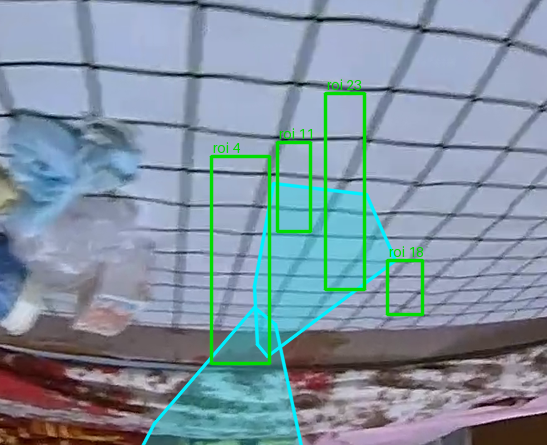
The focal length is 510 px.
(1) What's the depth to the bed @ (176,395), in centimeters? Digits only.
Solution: 60.5
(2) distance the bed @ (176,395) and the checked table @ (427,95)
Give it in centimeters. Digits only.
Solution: 50.2
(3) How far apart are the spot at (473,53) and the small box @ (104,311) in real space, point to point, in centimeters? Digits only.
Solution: 29.4
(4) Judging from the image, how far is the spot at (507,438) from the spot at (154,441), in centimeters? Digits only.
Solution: 156.4
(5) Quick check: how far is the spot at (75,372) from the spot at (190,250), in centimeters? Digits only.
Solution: 32.3
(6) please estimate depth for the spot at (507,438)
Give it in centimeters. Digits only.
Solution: 196.8
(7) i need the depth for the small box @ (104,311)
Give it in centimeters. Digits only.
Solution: 35.6
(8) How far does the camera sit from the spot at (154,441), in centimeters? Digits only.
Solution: 129.6
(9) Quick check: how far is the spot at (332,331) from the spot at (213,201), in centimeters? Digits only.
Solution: 32.2
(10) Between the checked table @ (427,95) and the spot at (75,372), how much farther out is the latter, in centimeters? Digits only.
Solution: 35.7
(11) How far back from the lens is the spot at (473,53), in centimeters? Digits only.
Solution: 20.4
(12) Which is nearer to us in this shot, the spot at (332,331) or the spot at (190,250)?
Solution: spot at (190,250)
